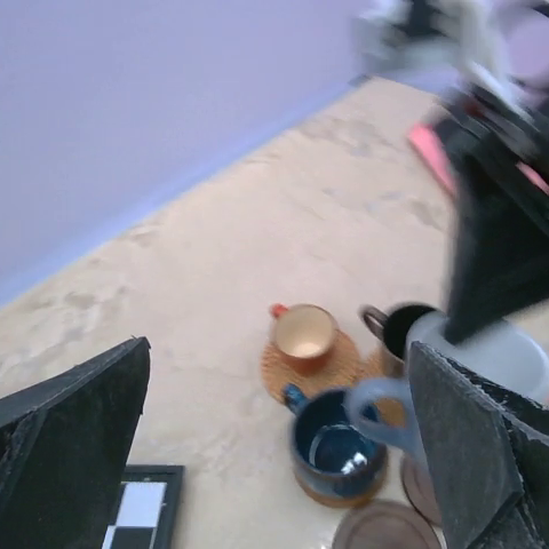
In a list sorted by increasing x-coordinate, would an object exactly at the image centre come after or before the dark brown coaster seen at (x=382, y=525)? before
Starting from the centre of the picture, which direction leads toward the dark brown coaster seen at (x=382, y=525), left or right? right
